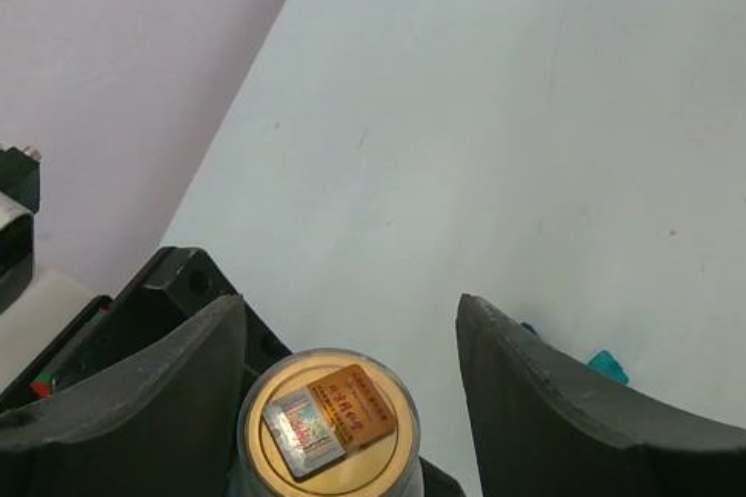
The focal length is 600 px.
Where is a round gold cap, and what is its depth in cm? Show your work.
Pixel: (359, 479)
Endpoints: (258, 392), (404, 471)
Span in the image = sqrt((404 - 258)^2 + (471 - 392)^2) = 166 px
Actual span: about 3.8 cm
Depth = focal length * actual span / span in the image = 600 * 3.8 / 166 = 13.7 cm
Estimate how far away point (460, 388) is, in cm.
50.4
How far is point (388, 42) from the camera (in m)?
0.749
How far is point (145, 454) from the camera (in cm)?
7.9
